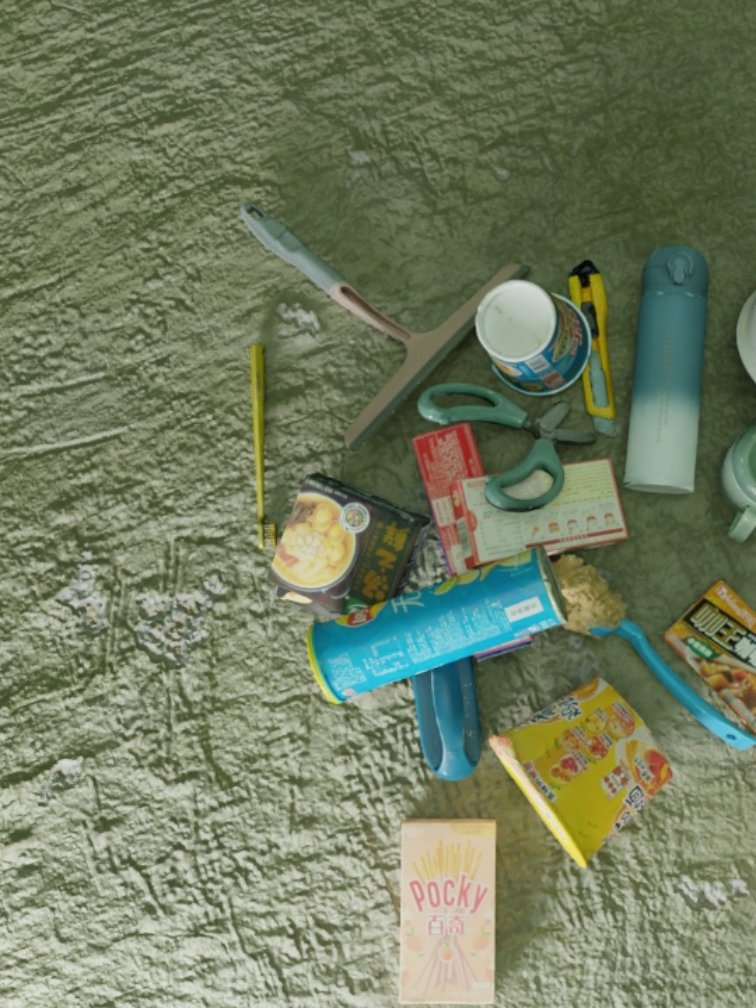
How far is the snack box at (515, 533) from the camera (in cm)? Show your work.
Edges: (437, 531), (620, 497)
Actual size across the view ≈ 16.4 cm
Size in pixels = sqrt((620 - 437)^2 + (531 - 497)^2) = 186 px
Focal length ≈ 1280 px
Distance from the camera = focal length * actual size / size in pixels = 1280 * 16.4 / 186 = 112.9 cm
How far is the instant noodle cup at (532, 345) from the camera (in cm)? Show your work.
Edges: (475, 333), (591, 333)
Actual size across the view ≈ 10.3 cm
Size in pixels = 591 - 475 = 116 px
Distance from the camera = focal length * actual size / size in pixels = 1280 * 10.3 / 116 = 113.7 cm
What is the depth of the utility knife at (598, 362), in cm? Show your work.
Edges: (583, 260), (607, 436)
Actual size across the view ≈ 16.4 cm
Size in pixels = sqrt((607 - 583)^2 + (436 - 260)^2) = 178 px
Distance from the camera = focal length * actual size / size in pixels = 1280 * 16.4 / 178 = 117.9 cm
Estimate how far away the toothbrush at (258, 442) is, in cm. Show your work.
Edges: (258, 342), (266, 549)
Actual size across the view ≈ 19.1 cm
Size in pixels = sqrt((266 - 258)^2 + (549 - 342)^2) = 207 px
Distance from the camera = focal length * actual size / size in pixels = 1280 * 19.1 / 207 = 118.1 cm
